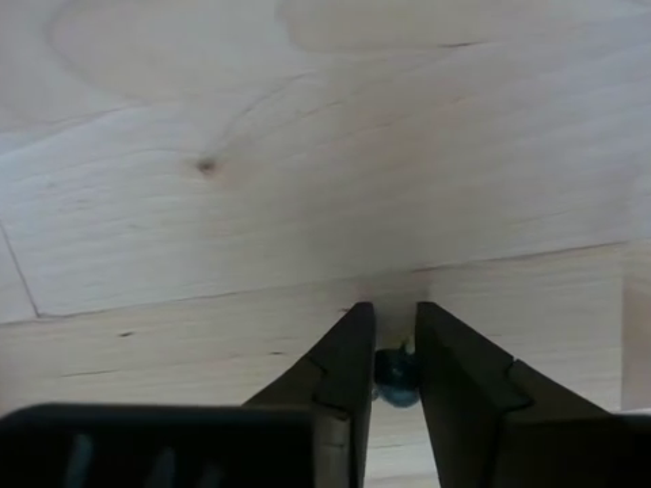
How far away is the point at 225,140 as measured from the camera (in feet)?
0.318

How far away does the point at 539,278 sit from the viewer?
97mm

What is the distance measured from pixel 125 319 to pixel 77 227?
25 mm

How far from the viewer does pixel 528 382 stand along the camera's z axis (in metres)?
0.064

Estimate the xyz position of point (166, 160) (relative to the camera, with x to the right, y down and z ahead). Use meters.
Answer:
(-0.035, -0.018, 0.100)

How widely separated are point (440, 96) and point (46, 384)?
124 millimetres

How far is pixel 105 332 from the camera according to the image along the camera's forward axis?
0.115 metres

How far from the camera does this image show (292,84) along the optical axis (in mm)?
92

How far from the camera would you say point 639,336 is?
0.323 ft

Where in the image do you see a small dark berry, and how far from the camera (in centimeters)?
[393, 376], 10.0 centimeters

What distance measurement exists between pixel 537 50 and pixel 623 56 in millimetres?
17

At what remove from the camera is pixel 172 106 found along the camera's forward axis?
0.096 meters

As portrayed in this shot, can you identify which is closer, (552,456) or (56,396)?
(552,456)

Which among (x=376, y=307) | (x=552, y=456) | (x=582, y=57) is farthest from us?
(x=376, y=307)

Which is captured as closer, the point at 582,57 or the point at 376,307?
the point at 582,57

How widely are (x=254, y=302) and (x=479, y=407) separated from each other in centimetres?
6.2

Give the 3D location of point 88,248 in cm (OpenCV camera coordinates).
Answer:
(-5.6, 0.1, 10.8)

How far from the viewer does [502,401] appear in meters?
0.059
